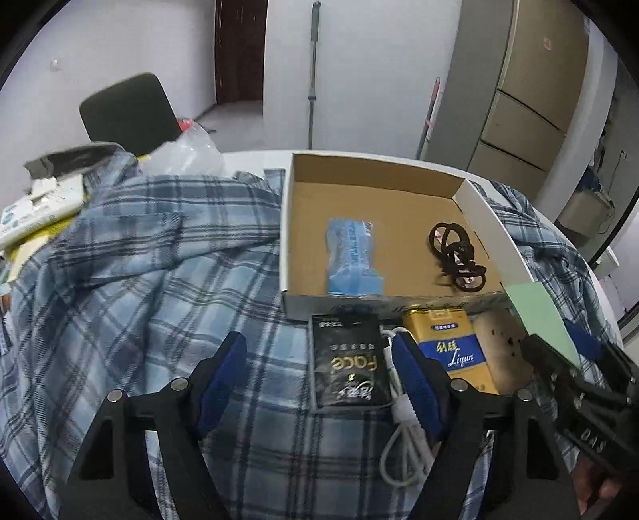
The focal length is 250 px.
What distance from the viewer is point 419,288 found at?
20.5 cm

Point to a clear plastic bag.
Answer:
[188,155]

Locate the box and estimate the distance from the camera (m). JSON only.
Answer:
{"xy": [491, 224], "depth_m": 0.239}

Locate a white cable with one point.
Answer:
[400,435]

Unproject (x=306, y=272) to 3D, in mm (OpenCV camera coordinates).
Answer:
(-10, 2, 202)

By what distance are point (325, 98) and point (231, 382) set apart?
1.323m

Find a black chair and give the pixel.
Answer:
(127, 112)

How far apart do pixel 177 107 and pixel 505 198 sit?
121.78 inches

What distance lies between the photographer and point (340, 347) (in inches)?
5.78

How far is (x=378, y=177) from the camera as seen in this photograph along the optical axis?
0.934 feet

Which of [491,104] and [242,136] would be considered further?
[242,136]

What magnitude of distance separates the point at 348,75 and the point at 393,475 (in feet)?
4.518

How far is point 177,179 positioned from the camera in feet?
0.668

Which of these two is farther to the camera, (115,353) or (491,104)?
(491,104)

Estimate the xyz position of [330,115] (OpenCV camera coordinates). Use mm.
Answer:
(60, -811, 1112)

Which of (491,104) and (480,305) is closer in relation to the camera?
(480,305)

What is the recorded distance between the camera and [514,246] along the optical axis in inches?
8.06

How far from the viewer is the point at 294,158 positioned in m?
0.258

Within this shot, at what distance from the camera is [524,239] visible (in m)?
0.261

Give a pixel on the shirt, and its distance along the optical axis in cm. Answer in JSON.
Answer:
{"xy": [140, 287], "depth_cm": 16.0}

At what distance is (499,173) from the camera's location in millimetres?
822

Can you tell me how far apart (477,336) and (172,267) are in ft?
0.849
